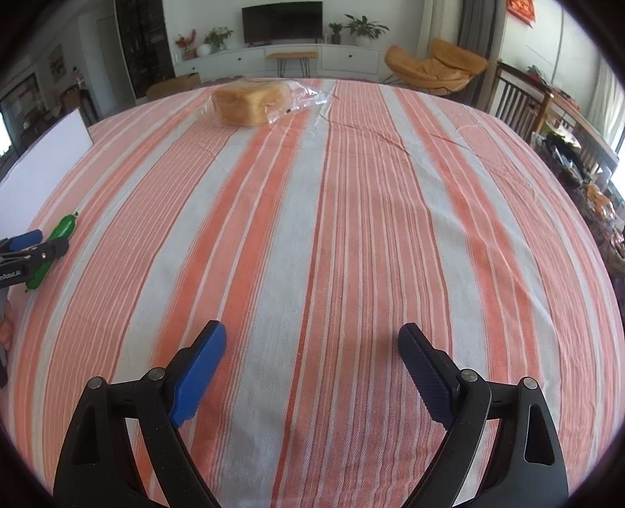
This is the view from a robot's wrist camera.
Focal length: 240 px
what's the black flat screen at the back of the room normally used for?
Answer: it's normally used for watching shows and videos.
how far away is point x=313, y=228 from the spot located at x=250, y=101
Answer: 17.4 cm.
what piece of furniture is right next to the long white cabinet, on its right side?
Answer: chair
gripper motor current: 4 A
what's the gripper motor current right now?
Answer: the gripper motor current is 4 A.
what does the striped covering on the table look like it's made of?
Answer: it looks like it's made of woven fabric.
